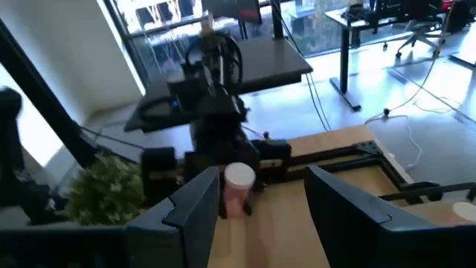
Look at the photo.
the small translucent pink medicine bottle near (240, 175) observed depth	8.6 in
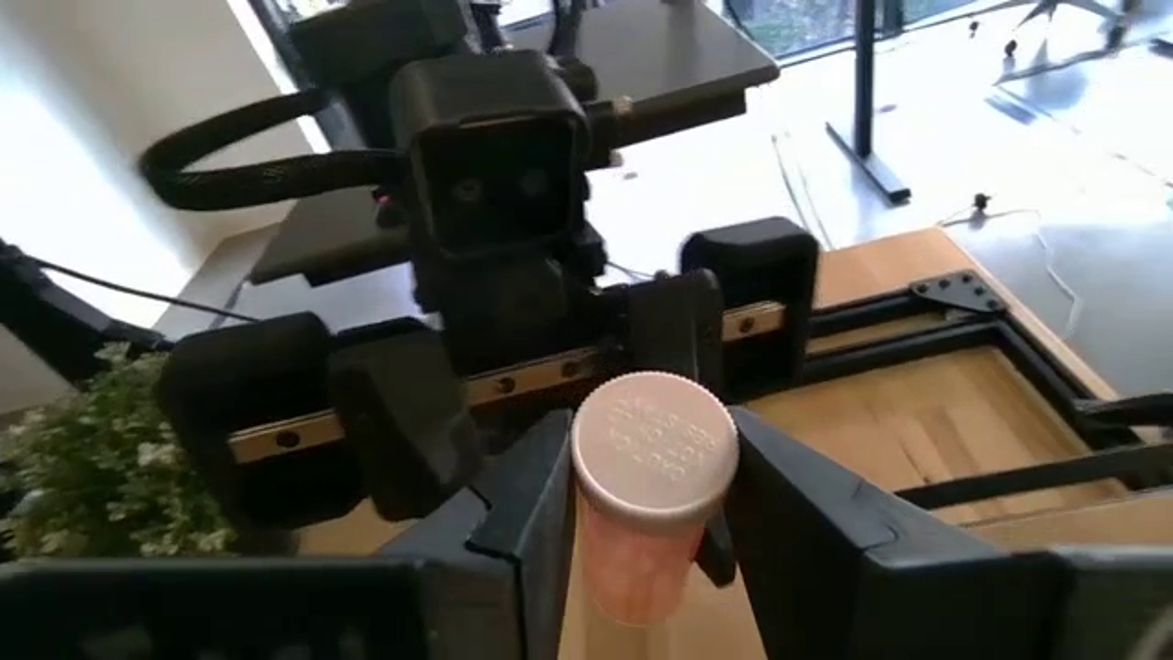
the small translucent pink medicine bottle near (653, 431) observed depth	3.7 in
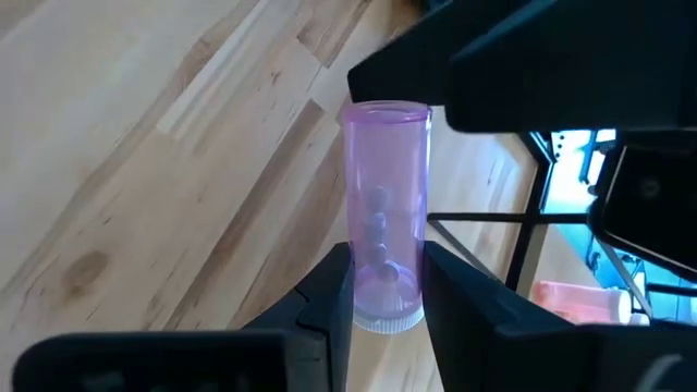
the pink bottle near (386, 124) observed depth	3.8 in
